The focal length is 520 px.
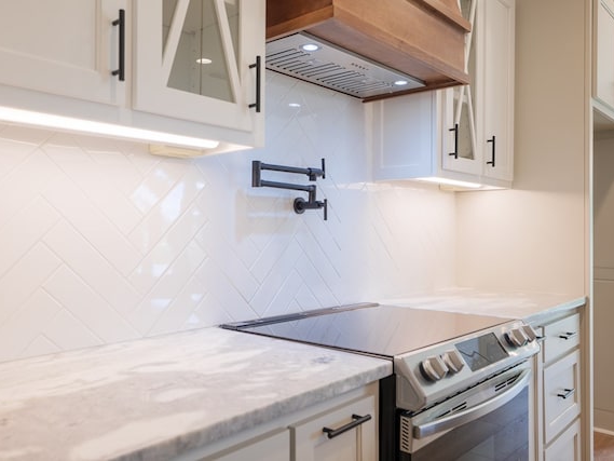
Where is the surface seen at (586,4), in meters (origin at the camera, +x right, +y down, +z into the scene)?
(1.39, -1.12, 2.57)

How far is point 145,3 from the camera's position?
1129 mm

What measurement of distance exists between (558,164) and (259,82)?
1.88 metres

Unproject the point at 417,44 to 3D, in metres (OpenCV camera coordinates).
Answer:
(0.38, -0.64, 1.77)

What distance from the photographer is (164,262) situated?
60.1 inches

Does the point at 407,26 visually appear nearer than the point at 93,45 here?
No

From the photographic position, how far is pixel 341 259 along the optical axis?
7.13 feet

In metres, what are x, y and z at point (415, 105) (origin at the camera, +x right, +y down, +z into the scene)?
(0.46, -0.53, 2.19)

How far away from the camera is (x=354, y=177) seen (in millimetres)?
2248

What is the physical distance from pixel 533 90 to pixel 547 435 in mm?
1699

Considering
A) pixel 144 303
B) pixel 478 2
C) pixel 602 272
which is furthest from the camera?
pixel 602 272

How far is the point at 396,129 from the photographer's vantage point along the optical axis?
7.42 ft

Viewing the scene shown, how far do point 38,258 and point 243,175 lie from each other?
28.2 inches

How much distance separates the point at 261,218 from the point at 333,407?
86 cm

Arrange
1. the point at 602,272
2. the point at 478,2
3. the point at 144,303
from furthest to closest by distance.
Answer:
the point at 602,272 → the point at 478,2 → the point at 144,303

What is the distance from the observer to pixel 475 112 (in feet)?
7.89

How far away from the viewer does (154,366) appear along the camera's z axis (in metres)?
1.17

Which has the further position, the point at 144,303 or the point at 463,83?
the point at 463,83

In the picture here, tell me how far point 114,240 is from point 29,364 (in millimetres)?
377

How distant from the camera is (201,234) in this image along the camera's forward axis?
64.1 inches

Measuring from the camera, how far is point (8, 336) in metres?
1.20

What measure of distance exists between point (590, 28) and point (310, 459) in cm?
254
